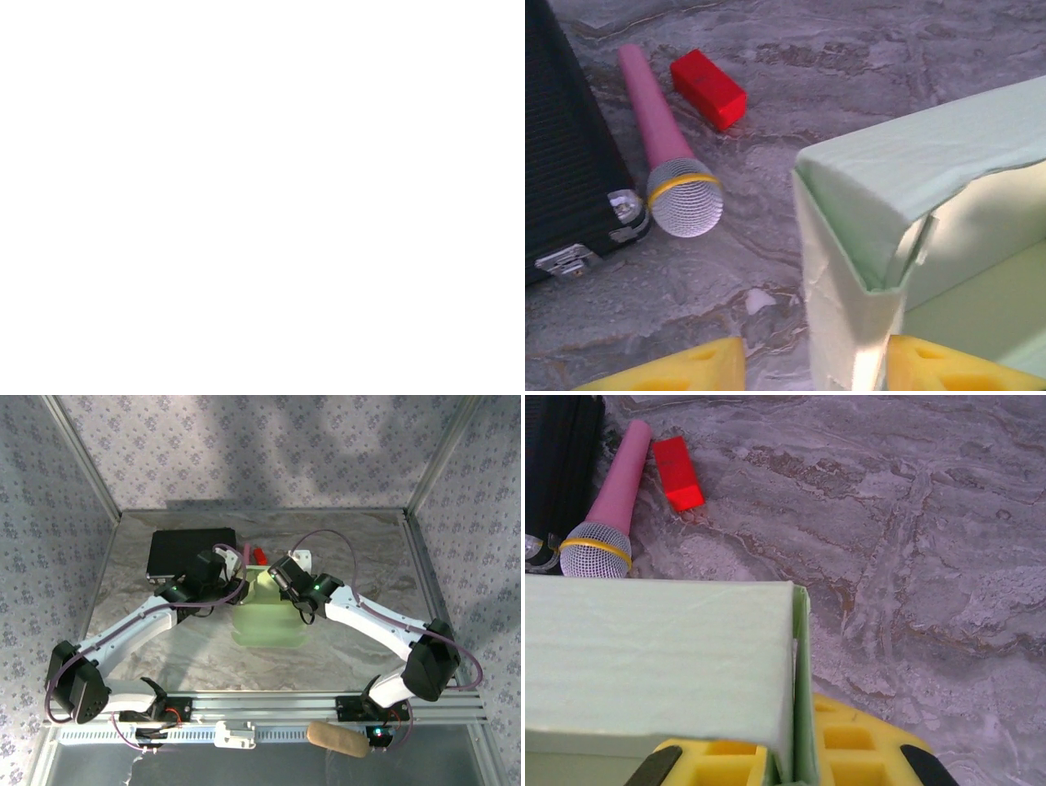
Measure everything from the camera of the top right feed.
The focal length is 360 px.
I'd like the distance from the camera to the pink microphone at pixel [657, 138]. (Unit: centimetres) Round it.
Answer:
approximately 26 cm
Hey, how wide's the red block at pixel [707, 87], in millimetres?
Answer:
approximately 38 mm
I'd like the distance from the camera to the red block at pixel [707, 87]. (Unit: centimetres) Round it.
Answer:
approximately 29 cm
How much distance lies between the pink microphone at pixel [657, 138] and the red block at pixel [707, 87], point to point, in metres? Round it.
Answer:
approximately 0.06 m
